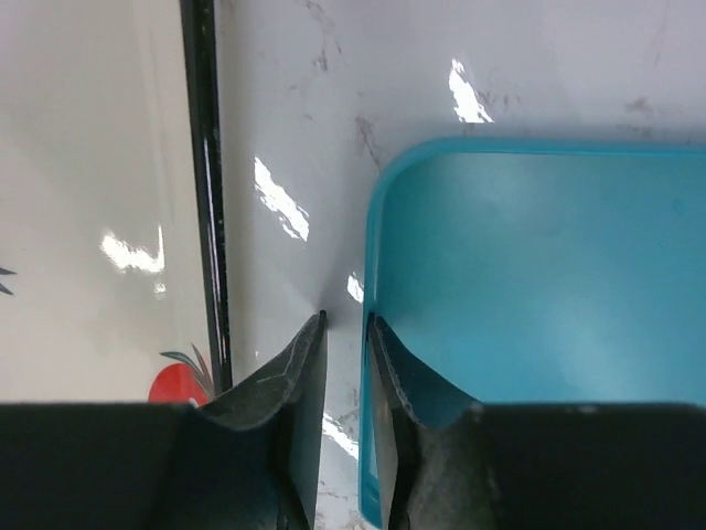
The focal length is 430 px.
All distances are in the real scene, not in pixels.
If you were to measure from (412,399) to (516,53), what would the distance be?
0.283 feet

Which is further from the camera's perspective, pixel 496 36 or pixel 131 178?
pixel 131 178

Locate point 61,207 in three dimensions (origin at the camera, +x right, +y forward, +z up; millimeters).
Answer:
(-89, 132, 18)

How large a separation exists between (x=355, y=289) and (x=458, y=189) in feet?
0.154

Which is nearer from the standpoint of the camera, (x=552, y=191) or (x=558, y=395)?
(x=552, y=191)

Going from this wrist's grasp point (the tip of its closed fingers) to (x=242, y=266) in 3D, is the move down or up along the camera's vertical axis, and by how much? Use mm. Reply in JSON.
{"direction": "up", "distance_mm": 21}

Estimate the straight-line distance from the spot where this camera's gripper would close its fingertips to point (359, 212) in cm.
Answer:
4.2

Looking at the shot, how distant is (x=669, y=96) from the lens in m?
0.108

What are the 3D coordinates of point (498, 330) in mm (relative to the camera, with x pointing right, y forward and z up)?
(51, 149, -22)

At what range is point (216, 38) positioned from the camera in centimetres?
10.6

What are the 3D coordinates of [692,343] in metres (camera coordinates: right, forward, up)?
(0.118, 0.147, -0.027)

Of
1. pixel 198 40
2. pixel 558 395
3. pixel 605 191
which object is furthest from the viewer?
pixel 558 395

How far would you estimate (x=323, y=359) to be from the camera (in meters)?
0.138

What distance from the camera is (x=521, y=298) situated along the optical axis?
14.2 centimetres

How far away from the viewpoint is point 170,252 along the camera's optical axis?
0.137 m

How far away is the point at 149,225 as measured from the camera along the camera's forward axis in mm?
133

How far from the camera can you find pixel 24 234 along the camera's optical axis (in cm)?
13.8

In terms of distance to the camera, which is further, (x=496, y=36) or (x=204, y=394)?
(x=204, y=394)

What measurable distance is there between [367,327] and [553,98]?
89 millimetres

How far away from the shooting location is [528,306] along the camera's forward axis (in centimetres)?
14.3

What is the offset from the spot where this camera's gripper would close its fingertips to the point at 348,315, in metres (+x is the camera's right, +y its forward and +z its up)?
(0.001, 0.002, 0.004)

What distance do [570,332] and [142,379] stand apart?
0.162m

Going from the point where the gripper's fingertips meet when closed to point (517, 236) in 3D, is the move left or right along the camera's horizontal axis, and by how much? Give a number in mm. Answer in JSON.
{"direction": "right", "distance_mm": 53}

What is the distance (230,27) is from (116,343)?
11.9 cm

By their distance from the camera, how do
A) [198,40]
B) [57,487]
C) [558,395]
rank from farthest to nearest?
[558,395] → [198,40] → [57,487]

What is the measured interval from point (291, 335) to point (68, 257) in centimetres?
7.9

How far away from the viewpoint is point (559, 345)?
5.96 inches
